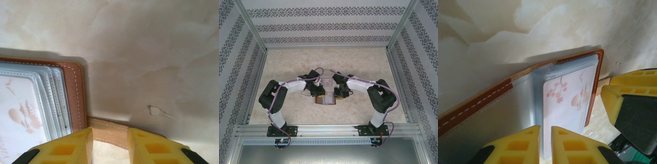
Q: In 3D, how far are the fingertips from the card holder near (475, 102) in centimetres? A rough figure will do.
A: 5 cm
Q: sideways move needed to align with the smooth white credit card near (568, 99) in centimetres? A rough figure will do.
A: Right: 2 cm
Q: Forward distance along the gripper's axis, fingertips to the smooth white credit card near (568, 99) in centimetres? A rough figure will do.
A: 3 cm
